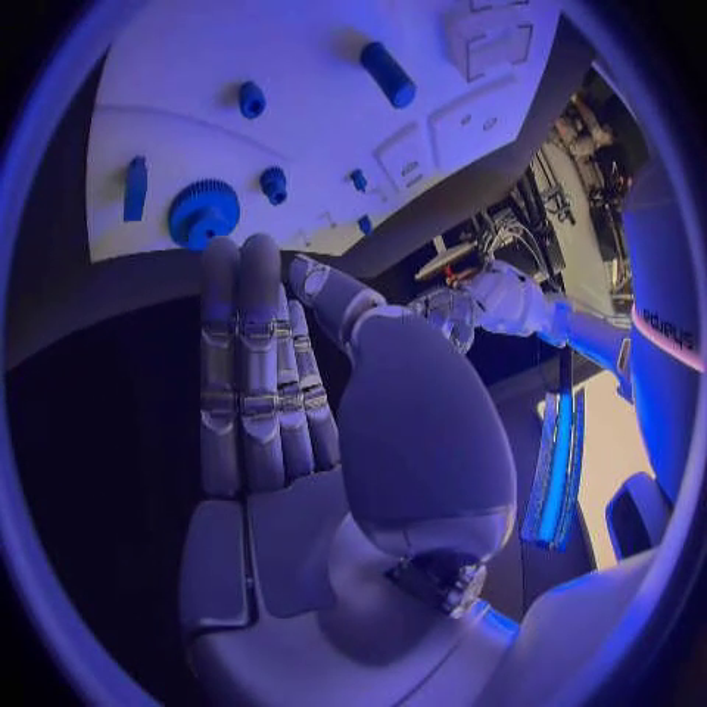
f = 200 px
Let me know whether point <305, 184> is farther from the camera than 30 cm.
no
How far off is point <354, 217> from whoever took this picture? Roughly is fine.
The camera is 28 cm from point <354, 217>.
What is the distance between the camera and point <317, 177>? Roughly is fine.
It's about 17 cm away.
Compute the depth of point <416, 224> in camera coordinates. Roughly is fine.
Roughly 44 cm.
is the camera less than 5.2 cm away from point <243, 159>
no
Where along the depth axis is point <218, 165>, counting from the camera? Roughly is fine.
About 10 cm from the camera.
